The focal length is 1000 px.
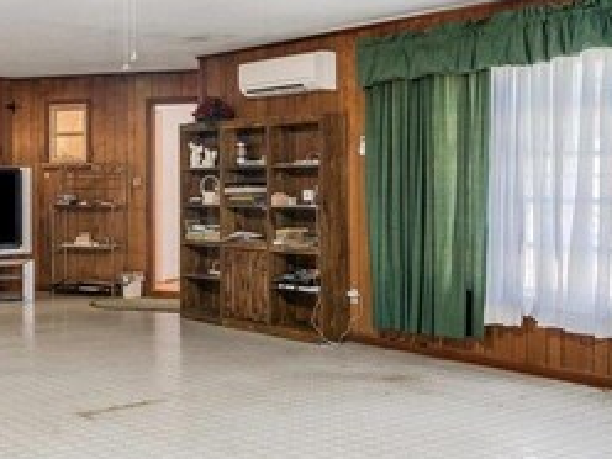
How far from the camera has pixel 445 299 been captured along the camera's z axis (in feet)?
23.4

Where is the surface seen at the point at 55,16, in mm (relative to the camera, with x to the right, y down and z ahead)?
(-1825, -1558, 7143)

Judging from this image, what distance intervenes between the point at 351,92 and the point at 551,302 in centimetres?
245

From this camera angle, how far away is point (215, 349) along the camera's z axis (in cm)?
741

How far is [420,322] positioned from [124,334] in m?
2.39

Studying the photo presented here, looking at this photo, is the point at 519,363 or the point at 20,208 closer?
the point at 519,363

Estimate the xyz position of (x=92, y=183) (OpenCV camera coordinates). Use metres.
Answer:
(-2.37, -0.51, 10.92)

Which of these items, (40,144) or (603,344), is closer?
(603,344)

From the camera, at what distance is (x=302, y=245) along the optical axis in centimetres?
813

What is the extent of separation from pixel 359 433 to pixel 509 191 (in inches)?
97.6

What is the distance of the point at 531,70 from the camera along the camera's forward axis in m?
6.67

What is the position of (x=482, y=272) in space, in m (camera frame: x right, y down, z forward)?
(1.16, 0.29, 6.93)

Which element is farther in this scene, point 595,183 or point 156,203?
point 156,203

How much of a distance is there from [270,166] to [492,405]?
130 inches

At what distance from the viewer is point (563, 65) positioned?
21.2 feet

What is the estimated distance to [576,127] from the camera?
6.42 m

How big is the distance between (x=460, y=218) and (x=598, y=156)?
1096mm

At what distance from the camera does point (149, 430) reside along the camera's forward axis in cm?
483

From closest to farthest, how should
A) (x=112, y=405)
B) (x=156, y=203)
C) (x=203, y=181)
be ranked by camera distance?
(x=112, y=405), (x=203, y=181), (x=156, y=203)

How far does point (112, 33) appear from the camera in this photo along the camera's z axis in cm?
808

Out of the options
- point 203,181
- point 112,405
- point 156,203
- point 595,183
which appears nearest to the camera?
point 112,405

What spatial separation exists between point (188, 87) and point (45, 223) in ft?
7.25

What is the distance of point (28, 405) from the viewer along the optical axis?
527 cm
